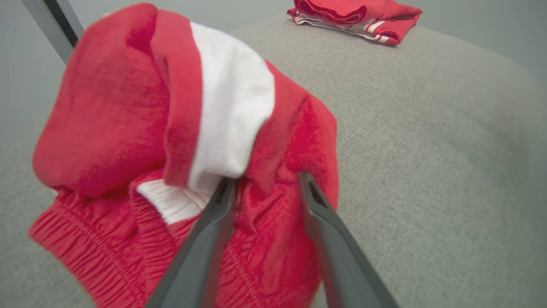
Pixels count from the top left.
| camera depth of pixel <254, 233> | 98 mm. |
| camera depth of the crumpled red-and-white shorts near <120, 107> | 91 mm. |
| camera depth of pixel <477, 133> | 192 mm. |
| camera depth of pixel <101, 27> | 87 mm. |
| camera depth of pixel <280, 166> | 106 mm. |
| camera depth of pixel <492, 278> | 112 mm. |
